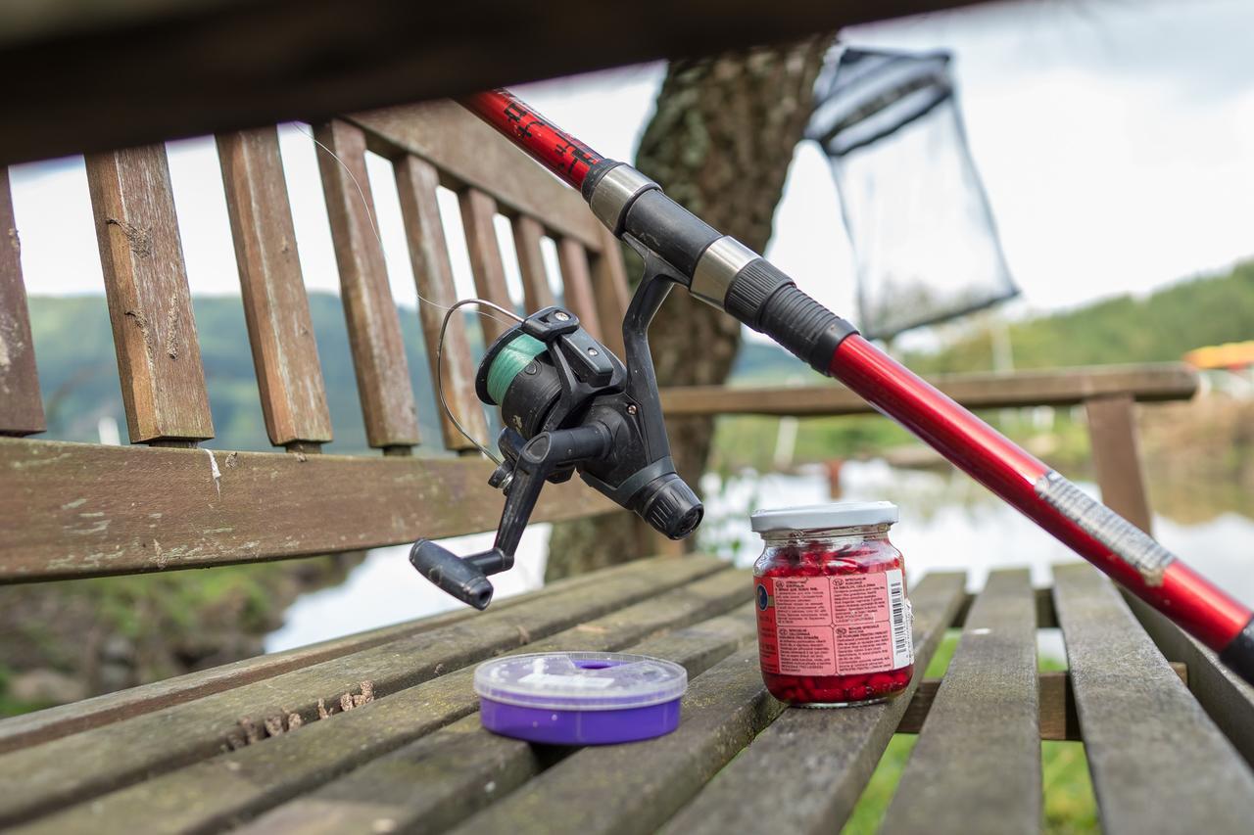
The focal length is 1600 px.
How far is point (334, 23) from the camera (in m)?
0.436
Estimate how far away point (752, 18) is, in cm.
44.2
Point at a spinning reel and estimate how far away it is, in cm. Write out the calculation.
Location: (569, 434)
Opposite edges: (464, 599), (667, 281)
Apparent size = sqrt((667 - 464)**2 + (599 - 281)**2) = 377 px
Real size ~ 16.8 cm
Depth = focal length * real size / apparent size = 1600 * 16.8 / 377 = 71.3 cm
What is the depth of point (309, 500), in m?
0.833
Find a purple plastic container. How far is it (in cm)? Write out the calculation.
Location: (580, 697)
Opposite edges: (479, 697), (682, 695)
Apparent size = sqrt((682 - 479)**2 + (697 - 695)**2) = 203 px
Real size ~ 8.1 cm
Depth = focal length * real size / apparent size = 1600 * 8.1 / 203 = 63.8 cm
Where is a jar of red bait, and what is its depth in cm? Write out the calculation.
Location: (832, 604)
Opposite edges: (822, 504), (844, 705)
Apparent size = sqrt((844 - 822)**2 + (705 - 504)**2) = 202 px
Real size ~ 8.6 cm
Depth = focal length * real size / apparent size = 1600 * 8.6 / 202 = 68.1 cm
